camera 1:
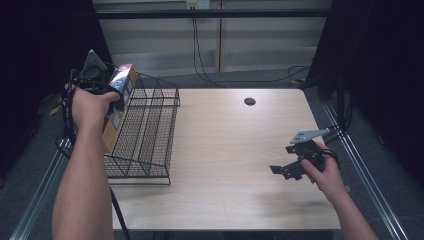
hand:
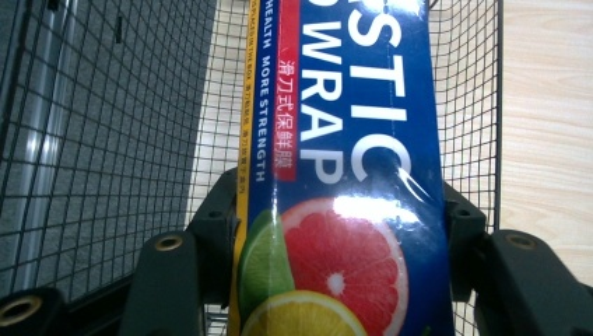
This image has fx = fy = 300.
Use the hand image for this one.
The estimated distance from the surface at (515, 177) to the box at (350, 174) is 35.9 cm.
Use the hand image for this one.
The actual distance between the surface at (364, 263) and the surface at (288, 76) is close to 4.8 cm.
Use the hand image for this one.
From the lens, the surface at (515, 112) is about 35.0 cm away.
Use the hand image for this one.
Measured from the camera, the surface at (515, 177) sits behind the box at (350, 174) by 27.0 cm.
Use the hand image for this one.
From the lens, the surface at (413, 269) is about 6.7 cm away.
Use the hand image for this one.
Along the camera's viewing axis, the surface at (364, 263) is 6.7 cm out.
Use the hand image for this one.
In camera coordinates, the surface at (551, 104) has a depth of 35.3 cm.
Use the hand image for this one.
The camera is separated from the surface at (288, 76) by 7.6 cm.
